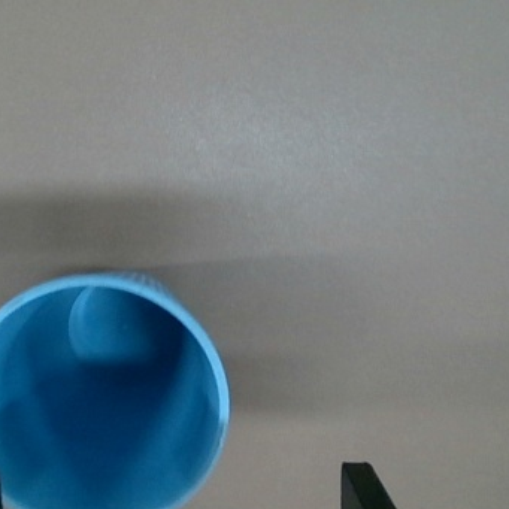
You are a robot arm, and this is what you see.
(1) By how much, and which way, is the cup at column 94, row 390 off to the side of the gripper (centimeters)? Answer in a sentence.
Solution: Compared with the fingertips, the cup at column 94, row 390 sits off to the side by 4.2 cm left.
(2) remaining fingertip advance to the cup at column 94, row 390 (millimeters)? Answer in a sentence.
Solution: Depth-wise, along the approach, the cup at column 94, row 390 lies in front of the fingers by 105 mm.
